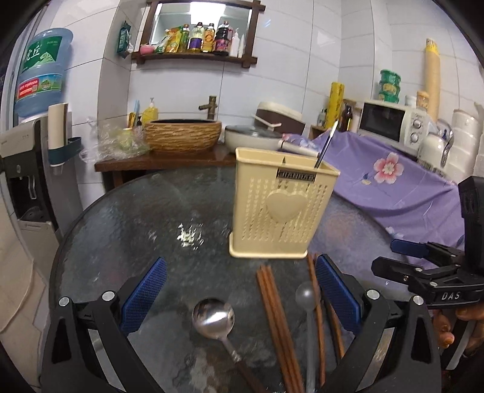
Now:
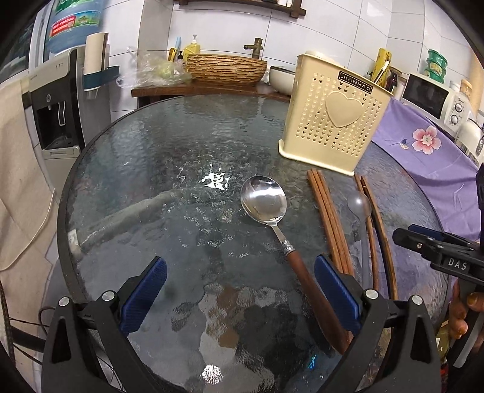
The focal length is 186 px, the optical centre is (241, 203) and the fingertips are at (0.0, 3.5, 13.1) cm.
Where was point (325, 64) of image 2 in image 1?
[261, 166]
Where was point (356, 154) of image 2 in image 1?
[306, 238]
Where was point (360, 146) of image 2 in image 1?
[309, 231]
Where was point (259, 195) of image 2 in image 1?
[206, 323]
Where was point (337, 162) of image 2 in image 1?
[287, 250]
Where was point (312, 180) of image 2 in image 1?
[261, 282]
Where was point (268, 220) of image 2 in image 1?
[218, 335]
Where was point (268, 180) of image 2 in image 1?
[215, 301]
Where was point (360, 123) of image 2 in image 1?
[305, 213]
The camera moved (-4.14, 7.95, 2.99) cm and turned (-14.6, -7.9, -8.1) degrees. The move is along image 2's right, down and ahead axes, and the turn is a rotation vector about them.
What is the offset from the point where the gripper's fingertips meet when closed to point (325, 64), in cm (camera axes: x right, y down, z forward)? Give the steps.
Match in image 1: (261, 166)
Lens distortion: too large to triangulate
Depth ≈ 16.2 cm
Right of the camera ≈ 10.2 cm
Down from the camera ≈ -17.0 cm
From the fingertips = (right, down, depth) - fingertips = (10.2, -17.0, 16.2) - (0.0, 3.5, 13.1) = (10.2, -20.5, 3.1) cm
Would closing now pinch that exact spot? no
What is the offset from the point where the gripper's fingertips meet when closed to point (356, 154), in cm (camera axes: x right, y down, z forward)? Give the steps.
Match in image 1: (306, 238)
Lens distortion: too large to triangulate
Depth ≈ 24.1 cm
Right of the camera ≈ 17.8 cm
Down from the camera ≈ -7.7 cm
From the fingertips = (right, down, depth) - fingertips = (17.8, -7.7, 24.1) - (0.0, 3.5, 13.1) = (17.8, -11.2, 11.0) cm
Would closing now pinch that exact spot? no
